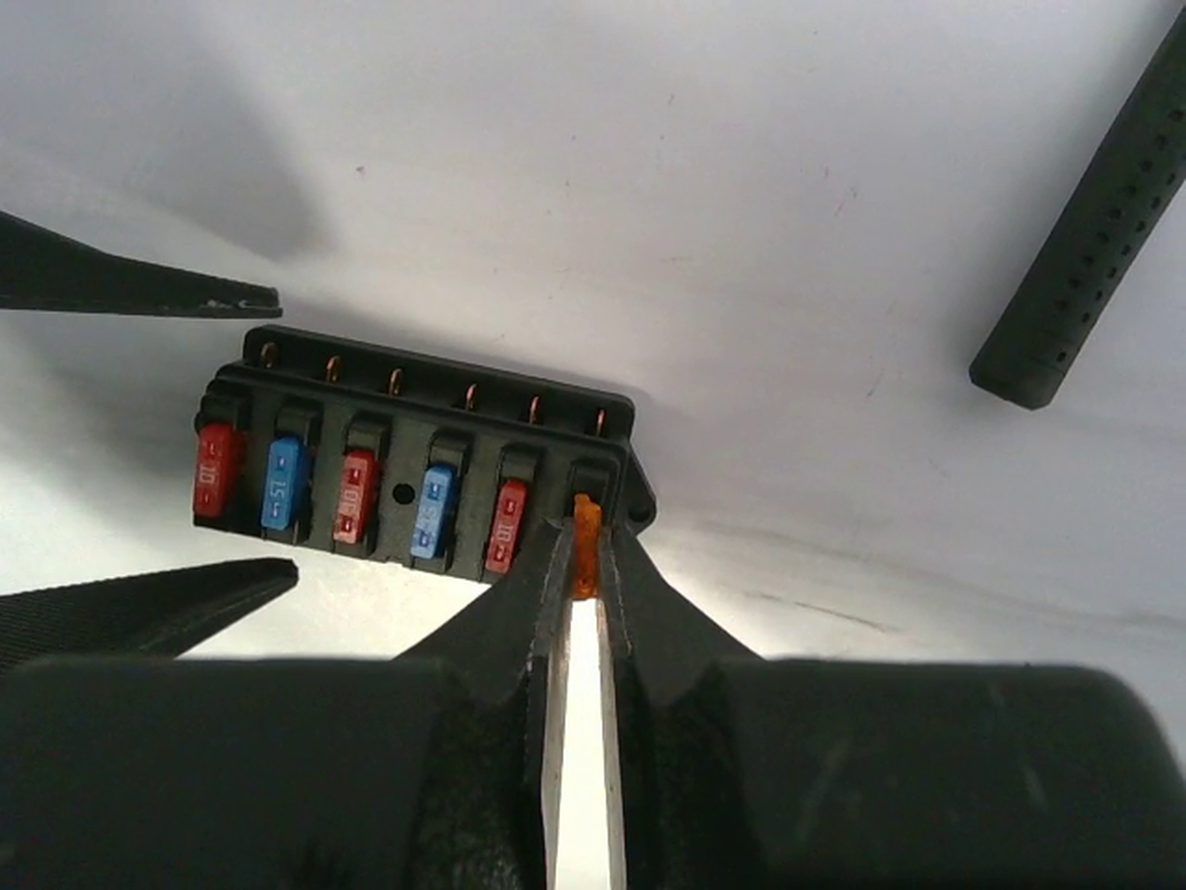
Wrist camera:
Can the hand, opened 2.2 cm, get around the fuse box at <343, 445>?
no

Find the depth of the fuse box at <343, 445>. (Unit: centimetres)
15.5 cm

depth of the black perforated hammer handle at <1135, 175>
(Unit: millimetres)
142 mm

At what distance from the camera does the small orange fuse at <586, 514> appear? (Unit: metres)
0.150 m

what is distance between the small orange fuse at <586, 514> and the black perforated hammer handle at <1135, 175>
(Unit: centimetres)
12.8 cm

